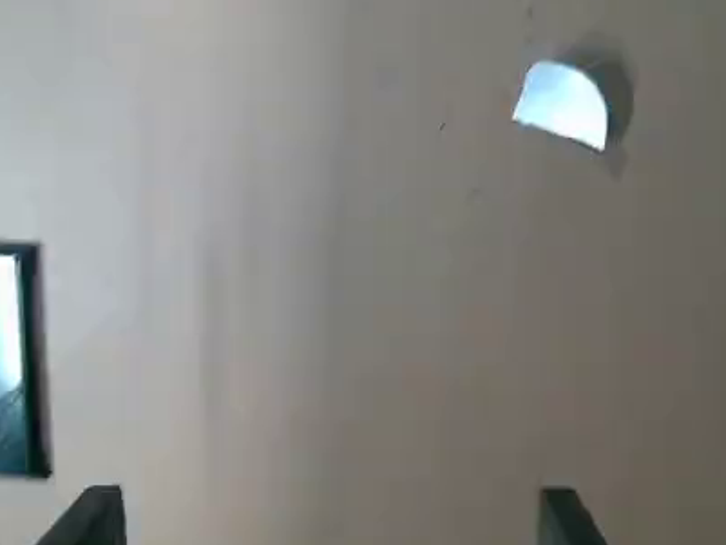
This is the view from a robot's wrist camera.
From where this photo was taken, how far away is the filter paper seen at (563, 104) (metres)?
~0.497 m
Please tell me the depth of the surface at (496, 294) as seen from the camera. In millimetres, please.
~551 mm
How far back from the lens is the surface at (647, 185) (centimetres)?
~52.1 cm
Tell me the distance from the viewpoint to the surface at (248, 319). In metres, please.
~0.572 m
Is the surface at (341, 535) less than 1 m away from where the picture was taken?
Yes
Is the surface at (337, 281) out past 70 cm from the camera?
No
